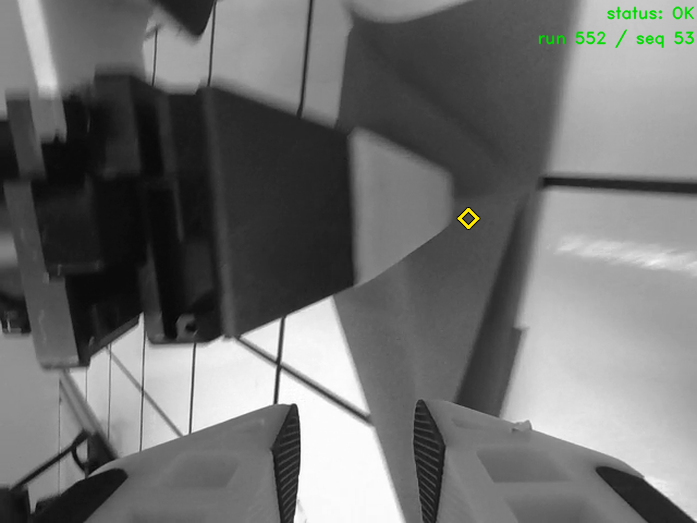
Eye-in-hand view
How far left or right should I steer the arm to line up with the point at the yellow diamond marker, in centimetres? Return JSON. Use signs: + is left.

{"left_cm": -3.6}

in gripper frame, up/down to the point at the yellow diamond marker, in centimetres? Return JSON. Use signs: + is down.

{"down_cm": -2.4}

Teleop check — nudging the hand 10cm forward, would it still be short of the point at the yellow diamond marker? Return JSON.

{"result": false}

